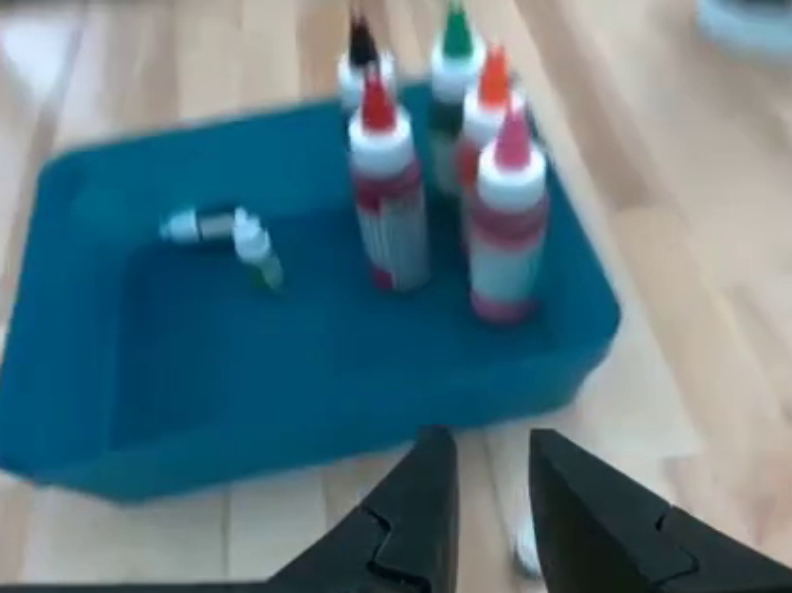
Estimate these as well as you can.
the bottle @ x=387, y=180 grasp width: 29 millimetres.
farther of the blue tray and the bottle @ x=387, y=180: The blue tray.
distance between the blue tray @ x=190, y=381 and the bottle @ x=387, y=180: 150 millimetres.
